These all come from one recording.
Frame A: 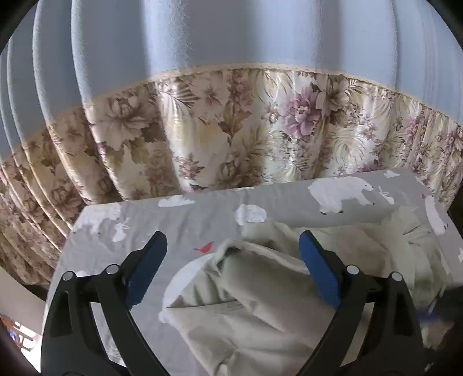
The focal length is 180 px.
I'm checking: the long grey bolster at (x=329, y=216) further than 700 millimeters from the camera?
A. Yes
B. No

B

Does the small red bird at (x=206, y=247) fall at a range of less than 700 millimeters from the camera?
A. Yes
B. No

A

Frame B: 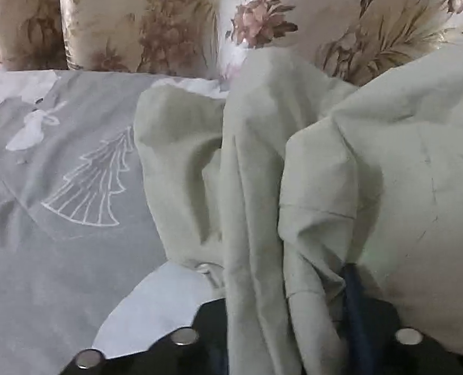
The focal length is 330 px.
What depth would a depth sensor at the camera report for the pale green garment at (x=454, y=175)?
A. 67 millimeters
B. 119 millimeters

B

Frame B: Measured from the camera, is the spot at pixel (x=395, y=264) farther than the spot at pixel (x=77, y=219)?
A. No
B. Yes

A

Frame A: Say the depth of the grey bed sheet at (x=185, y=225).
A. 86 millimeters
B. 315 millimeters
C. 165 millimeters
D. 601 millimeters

B

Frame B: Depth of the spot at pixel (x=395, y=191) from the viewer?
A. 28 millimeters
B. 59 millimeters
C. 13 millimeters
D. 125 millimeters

D

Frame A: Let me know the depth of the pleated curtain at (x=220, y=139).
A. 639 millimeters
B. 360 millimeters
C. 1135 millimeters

B

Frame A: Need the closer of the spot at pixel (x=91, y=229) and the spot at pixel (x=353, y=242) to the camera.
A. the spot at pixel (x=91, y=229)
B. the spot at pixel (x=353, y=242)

B

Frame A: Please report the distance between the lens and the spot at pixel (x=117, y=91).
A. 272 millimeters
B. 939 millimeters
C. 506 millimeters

A

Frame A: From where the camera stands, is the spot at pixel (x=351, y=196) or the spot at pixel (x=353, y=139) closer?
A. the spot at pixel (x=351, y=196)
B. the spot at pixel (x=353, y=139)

A

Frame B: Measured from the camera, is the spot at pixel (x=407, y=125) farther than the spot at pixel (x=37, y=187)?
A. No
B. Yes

A

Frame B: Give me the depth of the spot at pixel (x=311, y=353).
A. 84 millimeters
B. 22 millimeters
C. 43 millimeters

A

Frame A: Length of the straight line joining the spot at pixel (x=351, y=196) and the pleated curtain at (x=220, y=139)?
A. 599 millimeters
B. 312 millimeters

B

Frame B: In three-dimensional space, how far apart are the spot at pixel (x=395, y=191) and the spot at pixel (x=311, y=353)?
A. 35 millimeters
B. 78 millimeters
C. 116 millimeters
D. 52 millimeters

B

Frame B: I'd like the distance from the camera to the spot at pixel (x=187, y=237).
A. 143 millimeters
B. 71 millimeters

A

